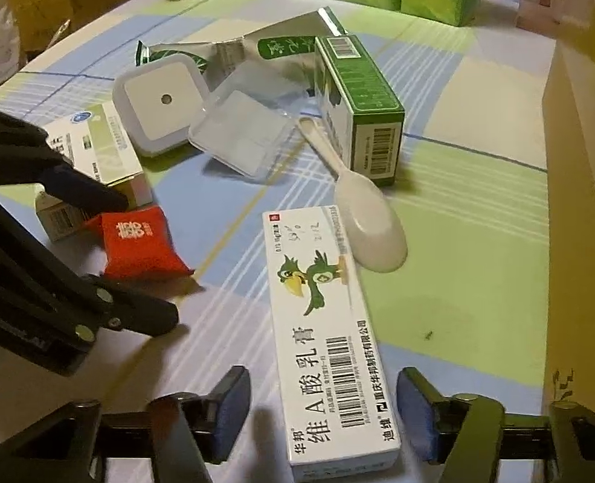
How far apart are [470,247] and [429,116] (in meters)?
0.137

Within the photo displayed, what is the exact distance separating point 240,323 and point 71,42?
1.651 ft

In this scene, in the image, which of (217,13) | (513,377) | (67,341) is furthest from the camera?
(217,13)

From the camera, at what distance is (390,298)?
215 mm

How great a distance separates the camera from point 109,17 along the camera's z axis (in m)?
0.553

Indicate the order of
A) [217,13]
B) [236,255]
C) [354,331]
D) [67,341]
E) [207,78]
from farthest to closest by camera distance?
[217,13]
[207,78]
[236,255]
[354,331]
[67,341]

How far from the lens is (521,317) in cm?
20.2

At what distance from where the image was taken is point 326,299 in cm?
16.7

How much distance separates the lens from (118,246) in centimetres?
21.4

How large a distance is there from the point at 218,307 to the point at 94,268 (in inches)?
3.15

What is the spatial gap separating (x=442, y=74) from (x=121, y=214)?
1.001ft

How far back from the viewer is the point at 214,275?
23.0 centimetres

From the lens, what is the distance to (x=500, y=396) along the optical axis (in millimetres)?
174

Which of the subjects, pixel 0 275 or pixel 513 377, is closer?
pixel 0 275

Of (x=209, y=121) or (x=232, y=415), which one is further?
(x=209, y=121)

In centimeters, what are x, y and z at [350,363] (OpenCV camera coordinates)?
(1.8, 4.1, 14.7)

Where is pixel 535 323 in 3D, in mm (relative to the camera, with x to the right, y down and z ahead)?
(117, 39, 199)

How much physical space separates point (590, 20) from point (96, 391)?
31.8cm

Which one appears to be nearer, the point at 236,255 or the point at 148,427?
the point at 148,427

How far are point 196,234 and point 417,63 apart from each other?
0.912ft

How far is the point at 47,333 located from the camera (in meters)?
0.130

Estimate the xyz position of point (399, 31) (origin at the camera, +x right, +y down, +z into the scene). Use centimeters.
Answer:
(11.0, -23.4, 45.4)

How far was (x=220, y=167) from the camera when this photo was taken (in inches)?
11.56
